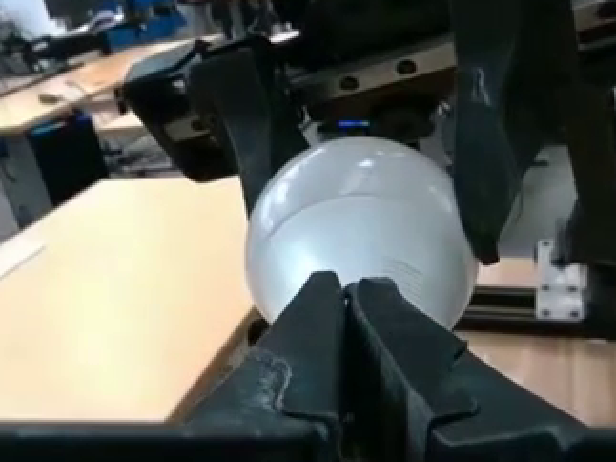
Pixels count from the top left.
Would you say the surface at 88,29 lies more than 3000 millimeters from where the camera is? Yes
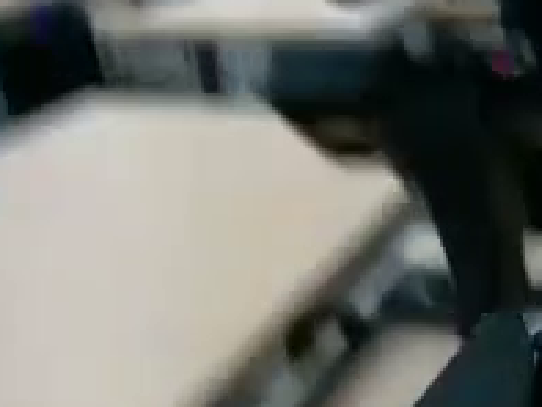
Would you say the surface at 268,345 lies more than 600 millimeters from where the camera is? Yes
